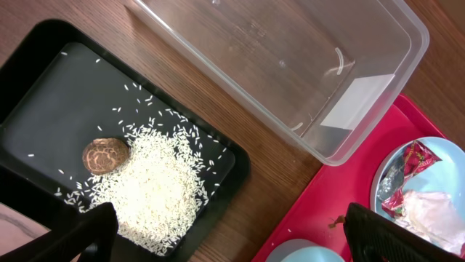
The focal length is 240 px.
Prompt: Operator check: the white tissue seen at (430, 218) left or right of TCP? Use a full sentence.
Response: For alignment with the white tissue seen at (430, 218), the direction of travel is right.

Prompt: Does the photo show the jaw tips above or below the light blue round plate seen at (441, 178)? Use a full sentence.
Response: The jaw tips appear below the light blue round plate seen at (441, 178) in the photo.

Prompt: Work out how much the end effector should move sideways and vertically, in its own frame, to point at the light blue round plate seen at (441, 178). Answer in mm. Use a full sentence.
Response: The alignment correction needed for the light blue round plate seen at (441, 178) in the gripper frame is 335mm to the right and 160mm down.

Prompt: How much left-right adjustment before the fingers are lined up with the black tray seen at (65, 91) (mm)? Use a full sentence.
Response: The lateral shift required before the jaws line up with the black tray seen at (65, 91) is 196mm to the left.

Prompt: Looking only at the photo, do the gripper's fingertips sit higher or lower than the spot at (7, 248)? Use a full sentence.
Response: In the photo, the gripper's fingertips appear higher than the spot at (7, 248).

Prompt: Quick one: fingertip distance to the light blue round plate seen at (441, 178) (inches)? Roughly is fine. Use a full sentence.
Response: The straight-line distance between the gripper tips and the light blue round plate seen at (441, 178) is 17in.

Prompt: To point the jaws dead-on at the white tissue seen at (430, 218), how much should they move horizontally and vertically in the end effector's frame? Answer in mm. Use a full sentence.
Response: The alignment correction needed for the white tissue seen at (430, 218) in the gripper's own frame is 275mm to the right and 179mm down.

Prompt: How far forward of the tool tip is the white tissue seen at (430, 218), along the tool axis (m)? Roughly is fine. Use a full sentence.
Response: Counting only the direction the gripper points, the white tissue seen at (430, 218) is ahead of the jaw tips by 0.17m.

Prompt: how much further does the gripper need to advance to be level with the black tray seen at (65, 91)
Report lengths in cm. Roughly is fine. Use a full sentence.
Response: Along the gripper's pointing direction, the black tray seen at (65, 91) lies ahead of the fingertips by 20cm.

